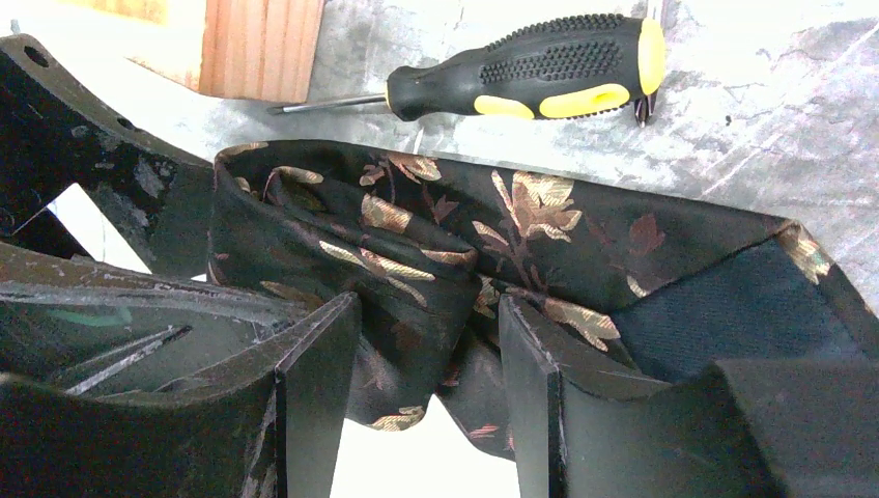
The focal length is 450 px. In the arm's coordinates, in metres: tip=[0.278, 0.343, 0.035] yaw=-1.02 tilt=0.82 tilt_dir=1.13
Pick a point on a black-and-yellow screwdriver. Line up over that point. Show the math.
Black-and-yellow screwdriver: pixel (577, 64)
Going straight down, the gripper lands at: (430, 303)
Error right in the image ≈ 0.046 m
Error up in the image ≈ 0.071 m
Image right, in the arm's axes = (cos(yaw), sin(yaw)) = (cos(-1.02), sin(-1.02)) = (0.523, -0.852)
Image up, in the arm's axes = (-sin(yaw), cos(yaw)) = (0.852, 0.523)
Move = error right × image right + error up × image up = 0.046 × (0.523, -0.852) + 0.071 × (0.852, 0.523) = (0.085, -0.002) m
Goal = tip + move = (0.278, 0.343) + (0.085, -0.002) = (0.363, 0.341) m
Distance to move = √(0.085² + (-0.002)²) = 0.085 m
Already lined up (within 0.02 m)? 0.085 ≥ 0.02, so no
